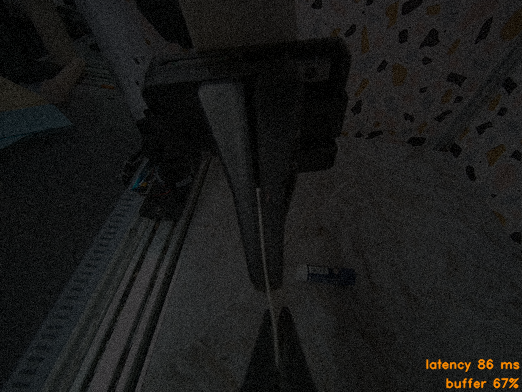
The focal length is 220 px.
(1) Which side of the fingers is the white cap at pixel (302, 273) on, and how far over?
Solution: 4.4 centimeters to the right
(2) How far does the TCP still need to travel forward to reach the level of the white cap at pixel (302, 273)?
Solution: About 20.2 centimeters
